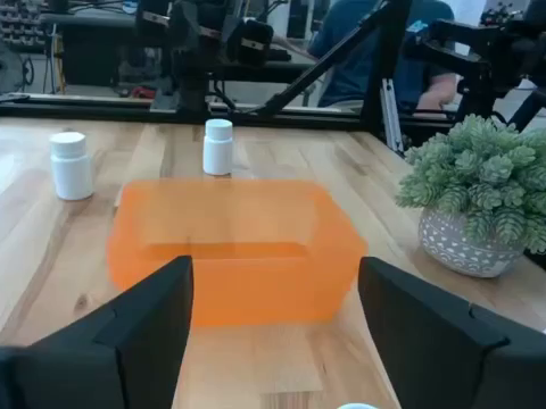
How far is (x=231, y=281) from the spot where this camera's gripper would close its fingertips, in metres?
0.157

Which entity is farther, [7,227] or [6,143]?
[6,143]

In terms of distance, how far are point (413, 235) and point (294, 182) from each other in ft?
0.583

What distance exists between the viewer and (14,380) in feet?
0.109

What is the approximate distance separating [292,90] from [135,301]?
711 millimetres

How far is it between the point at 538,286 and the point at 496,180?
0.148 metres

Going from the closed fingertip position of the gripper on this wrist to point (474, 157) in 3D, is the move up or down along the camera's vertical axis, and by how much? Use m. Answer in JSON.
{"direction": "up", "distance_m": 0.061}

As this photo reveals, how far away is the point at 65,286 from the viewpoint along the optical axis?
300 mm

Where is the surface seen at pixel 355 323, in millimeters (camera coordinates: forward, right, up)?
(300, 66, -96)

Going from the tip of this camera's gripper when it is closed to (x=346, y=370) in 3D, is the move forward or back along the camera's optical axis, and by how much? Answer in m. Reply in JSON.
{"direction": "forward", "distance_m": 0.151}

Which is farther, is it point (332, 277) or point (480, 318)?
point (332, 277)

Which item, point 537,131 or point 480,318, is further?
point 537,131

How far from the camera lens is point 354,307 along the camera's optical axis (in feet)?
1.036

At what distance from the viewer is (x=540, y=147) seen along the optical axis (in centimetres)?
32.5

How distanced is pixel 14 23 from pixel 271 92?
3.847m

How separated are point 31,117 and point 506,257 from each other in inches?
28.88

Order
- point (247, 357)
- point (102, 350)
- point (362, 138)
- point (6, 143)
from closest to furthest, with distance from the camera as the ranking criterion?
point (102, 350) < point (247, 357) < point (6, 143) < point (362, 138)

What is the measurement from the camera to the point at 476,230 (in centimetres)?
33.2

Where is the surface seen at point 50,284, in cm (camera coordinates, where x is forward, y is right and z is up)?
(29.9, -19.0, -6.9)

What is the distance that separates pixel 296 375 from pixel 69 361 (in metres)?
0.236

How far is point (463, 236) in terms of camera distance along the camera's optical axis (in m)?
0.349

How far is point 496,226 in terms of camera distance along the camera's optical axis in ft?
1.063

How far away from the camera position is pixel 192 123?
2.284ft

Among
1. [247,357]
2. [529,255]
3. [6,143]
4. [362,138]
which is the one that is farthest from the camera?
[362,138]

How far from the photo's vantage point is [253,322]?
28.6 centimetres

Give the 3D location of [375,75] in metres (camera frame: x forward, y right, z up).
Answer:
(0.733, 0.198, 0.251)

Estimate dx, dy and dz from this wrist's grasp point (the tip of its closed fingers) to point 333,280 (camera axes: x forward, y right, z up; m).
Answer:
(0.169, 0.043, -0.036)
